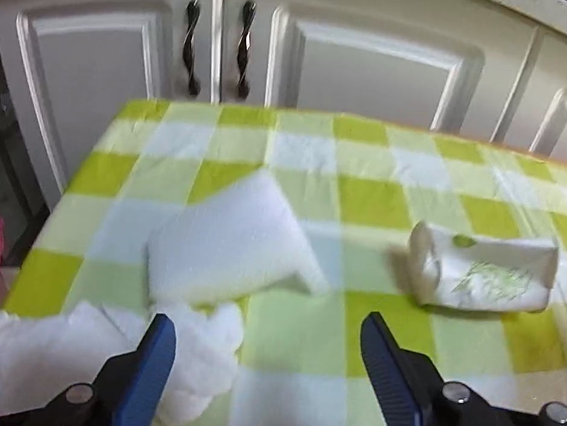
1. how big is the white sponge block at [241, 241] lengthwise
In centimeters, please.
8.9cm.
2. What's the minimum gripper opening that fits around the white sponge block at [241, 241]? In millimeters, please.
60mm.
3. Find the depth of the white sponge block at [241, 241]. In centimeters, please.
18.5cm.
